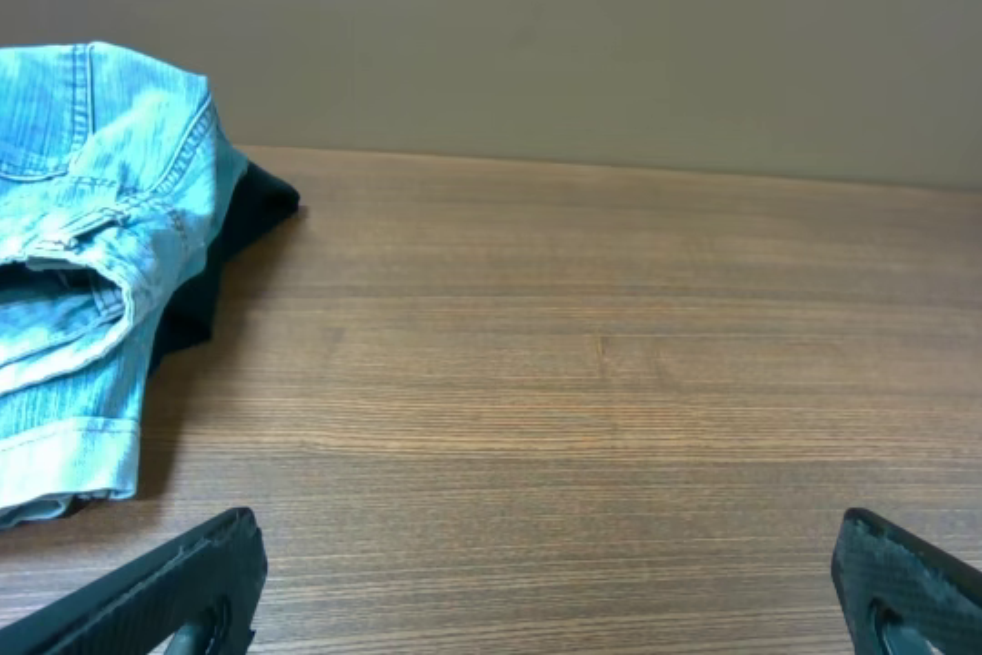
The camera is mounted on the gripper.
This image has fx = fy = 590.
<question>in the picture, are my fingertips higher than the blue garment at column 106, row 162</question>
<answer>no</answer>
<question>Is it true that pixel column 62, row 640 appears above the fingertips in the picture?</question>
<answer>no</answer>
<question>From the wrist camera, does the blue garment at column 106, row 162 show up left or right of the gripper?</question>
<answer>left</answer>
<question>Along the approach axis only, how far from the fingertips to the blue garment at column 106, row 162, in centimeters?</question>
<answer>27.0</answer>
